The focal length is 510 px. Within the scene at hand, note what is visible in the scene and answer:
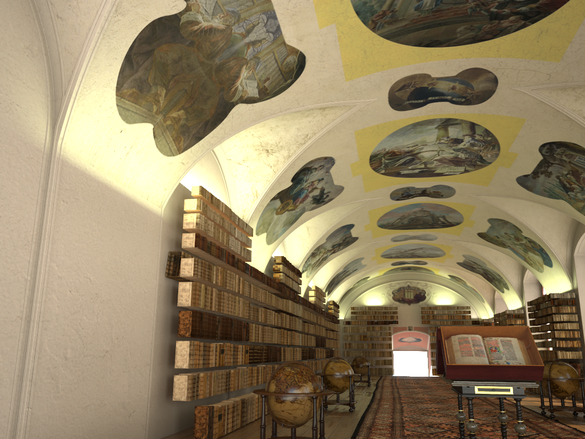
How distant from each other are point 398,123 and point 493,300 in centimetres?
2520

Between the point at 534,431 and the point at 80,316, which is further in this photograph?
the point at 534,431

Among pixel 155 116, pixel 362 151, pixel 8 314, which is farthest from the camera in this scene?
pixel 362 151

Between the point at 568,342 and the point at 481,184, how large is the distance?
6895 mm

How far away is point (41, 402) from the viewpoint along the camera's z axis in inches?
241

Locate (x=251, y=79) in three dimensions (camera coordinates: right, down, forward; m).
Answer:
(-0.75, -2.78, 9.35)

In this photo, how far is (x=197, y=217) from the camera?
32.6 feet

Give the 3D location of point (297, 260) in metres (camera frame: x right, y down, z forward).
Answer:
(0.21, 1.33, 21.51)

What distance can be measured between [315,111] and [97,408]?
7.77 m

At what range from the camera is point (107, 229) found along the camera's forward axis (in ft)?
25.2

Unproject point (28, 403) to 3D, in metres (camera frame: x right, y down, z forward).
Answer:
(-3.07, 2.02, 5.89)

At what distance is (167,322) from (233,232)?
308cm

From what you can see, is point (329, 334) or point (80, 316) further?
point (329, 334)

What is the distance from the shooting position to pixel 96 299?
7.34 m

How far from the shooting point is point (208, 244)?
10.4 metres

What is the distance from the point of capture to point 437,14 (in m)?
9.10

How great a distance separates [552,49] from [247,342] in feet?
34.8

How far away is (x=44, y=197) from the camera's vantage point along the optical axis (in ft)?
21.1

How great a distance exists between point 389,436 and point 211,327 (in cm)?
407

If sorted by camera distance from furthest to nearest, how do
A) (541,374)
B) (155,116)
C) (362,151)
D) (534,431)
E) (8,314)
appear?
(362,151), (534,431), (155,116), (541,374), (8,314)

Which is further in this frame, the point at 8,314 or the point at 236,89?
the point at 236,89

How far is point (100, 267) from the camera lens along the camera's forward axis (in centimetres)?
747

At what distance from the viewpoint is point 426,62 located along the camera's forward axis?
1057 centimetres
